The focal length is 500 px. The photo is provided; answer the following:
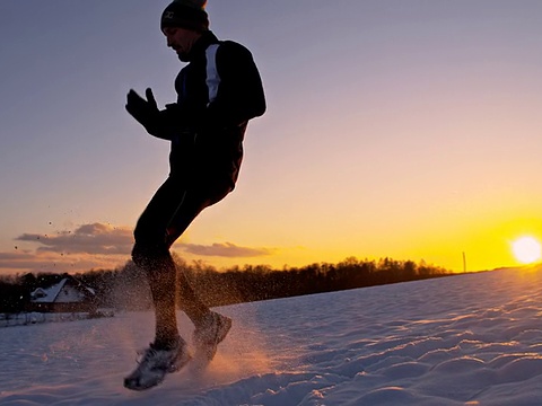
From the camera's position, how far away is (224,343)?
4513 mm

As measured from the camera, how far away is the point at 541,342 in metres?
2.93

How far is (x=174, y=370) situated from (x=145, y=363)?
18cm

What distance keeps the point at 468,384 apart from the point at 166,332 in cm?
162

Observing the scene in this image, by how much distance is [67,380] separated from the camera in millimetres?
3679

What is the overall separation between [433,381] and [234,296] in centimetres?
892

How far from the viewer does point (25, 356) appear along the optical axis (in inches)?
249

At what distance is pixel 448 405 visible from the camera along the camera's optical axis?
1982 millimetres

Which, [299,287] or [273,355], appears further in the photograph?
[299,287]

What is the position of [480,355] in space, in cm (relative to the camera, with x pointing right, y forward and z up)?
(110, 270, -81)

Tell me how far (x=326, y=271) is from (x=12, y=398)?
62612mm

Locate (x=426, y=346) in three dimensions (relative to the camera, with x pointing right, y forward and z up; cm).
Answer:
(95, 315, -89)

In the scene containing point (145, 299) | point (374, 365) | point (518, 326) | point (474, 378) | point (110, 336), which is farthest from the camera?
point (110, 336)

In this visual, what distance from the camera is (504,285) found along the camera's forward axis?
7201mm

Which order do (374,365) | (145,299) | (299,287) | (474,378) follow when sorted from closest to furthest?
(474,378) → (374,365) → (145,299) → (299,287)

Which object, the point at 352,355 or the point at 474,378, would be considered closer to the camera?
the point at 474,378

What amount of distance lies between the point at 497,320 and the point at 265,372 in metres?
1.98

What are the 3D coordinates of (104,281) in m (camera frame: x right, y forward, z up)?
(-2.92, 8.72, -1.38)

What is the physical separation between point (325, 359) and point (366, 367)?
55 centimetres

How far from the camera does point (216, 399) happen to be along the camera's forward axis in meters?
2.51

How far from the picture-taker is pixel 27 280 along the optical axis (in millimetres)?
28441

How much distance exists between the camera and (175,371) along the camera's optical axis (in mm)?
2933

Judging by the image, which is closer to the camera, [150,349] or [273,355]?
[150,349]
